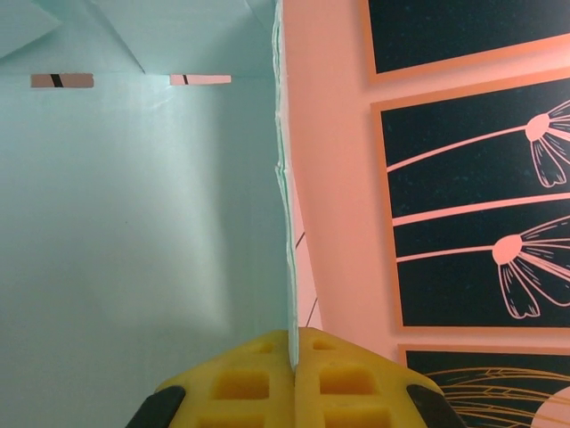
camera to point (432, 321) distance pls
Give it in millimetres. Point (432, 321) sits about 499 millimetres away.
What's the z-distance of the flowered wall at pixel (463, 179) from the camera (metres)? Maybe 0.425 metres.
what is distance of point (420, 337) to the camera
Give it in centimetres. It's 51.2 centimetres away.
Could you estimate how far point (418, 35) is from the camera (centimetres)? It's roughly 38.8 centimetres from the lens.
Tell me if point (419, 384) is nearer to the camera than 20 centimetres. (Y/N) Y
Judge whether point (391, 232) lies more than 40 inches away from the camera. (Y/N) N
